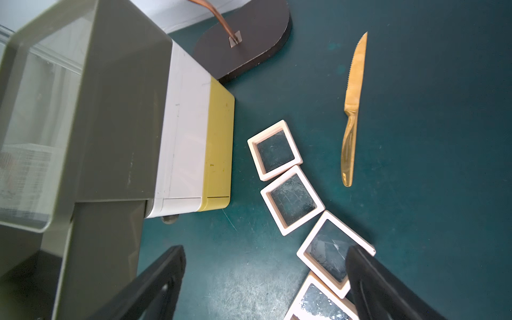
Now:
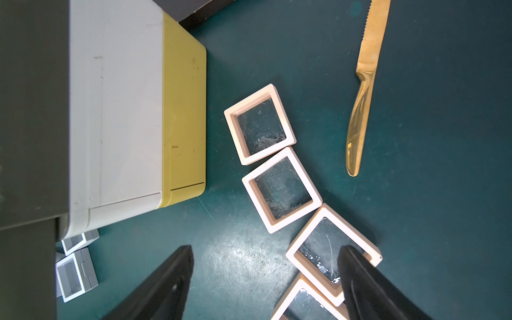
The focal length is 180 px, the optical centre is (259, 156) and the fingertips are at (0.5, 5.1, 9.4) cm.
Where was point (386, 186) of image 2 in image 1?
[375, 194]
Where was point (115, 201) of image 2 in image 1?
[176, 197]
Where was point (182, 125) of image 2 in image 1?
[217, 150]
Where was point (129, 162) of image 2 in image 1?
[185, 171]
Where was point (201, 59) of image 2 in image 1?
[231, 104]
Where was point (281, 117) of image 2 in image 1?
[290, 143]
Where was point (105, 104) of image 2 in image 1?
[177, 133]
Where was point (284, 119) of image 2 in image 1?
[292, 145]
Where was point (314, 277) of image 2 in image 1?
[321, 272]
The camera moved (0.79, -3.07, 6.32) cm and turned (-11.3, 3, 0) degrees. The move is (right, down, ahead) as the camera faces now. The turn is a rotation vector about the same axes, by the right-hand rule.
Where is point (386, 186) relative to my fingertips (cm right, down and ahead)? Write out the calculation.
Same point in image 1: (375, 194)
Lens distortion: small
Corrected for the turn = (375, 194) rotated by (11.3, -3, 0) degrees = (360, 157)
Parallax in y = 157 − 186 = -29 px
Pixels from centre = 157 − 156 = 1 px
Depth = (focal length × move down − pixels from centre × move ahead) / parallax = (180 × (-3.07) − 1 × 6.32) / (-29) = (-552.6 − 6.32) / (-29) = -558.92 / (-29) = 19.3 cm
Right of the camera ≈ 13.6 cm
Down from the camera ≈ 3.0 cm
Offset = (right, down, depth) − fingertips = (13.6, 3.0, 19.3) − (0.5, 5.1, 9.4) = (13.1, -2.1, 9.9) cm
Between the fingers? no
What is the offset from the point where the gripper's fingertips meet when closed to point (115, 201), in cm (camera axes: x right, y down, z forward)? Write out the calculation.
Same point in image 1: (176, 197)
Lens distortion: small
Corrected for the turn = (176, 197) rotated by (11.3, -3, 0) degrees = (167, 161)
Parallax in x = 167 − 115 = 52 px
Pixels from centre = 167 − 259 = -92 px
Depth = (focal length × move right − pixels from centre × move ahead) / parallax = (180 × 0.79 − (-92) × 6.32) / 52 = (142.2 − (-581.44)) / 52 = 723.64 / 52 = 13.9 cm
Right of the camera ≈ -11.2 cm
Down from the camera ≈ 3.2 cm
Offset = (right, down, depth) − fingertips = (-11.2, 3.2, 13.9) − (0.5, 5.1, 9.4) = (-11.7, -1.9, 4.5) cm
Between the fingers? no
